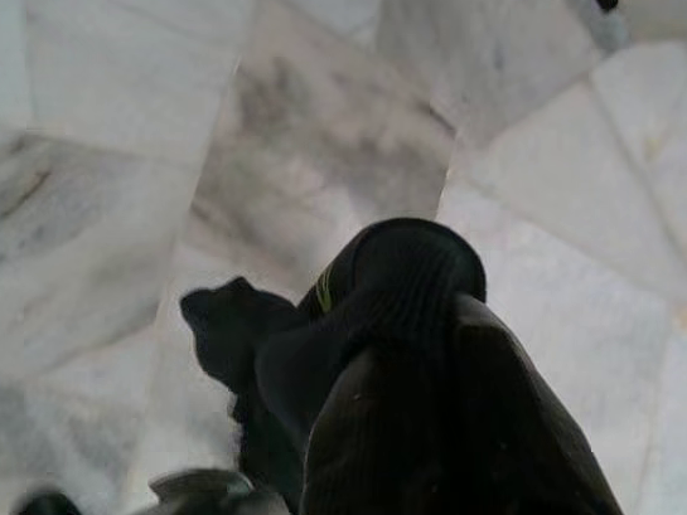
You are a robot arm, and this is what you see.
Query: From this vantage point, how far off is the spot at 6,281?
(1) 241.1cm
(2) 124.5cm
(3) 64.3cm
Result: 3
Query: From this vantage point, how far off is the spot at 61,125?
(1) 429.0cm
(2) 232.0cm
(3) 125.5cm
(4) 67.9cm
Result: 4
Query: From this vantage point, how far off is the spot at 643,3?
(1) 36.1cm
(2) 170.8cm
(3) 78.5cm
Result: 3
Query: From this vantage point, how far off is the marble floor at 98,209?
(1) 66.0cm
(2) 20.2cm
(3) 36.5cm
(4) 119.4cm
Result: 1
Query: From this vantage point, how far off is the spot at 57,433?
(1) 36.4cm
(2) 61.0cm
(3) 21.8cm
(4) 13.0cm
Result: 2
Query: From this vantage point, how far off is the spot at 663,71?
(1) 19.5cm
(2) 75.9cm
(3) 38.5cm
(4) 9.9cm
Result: 2
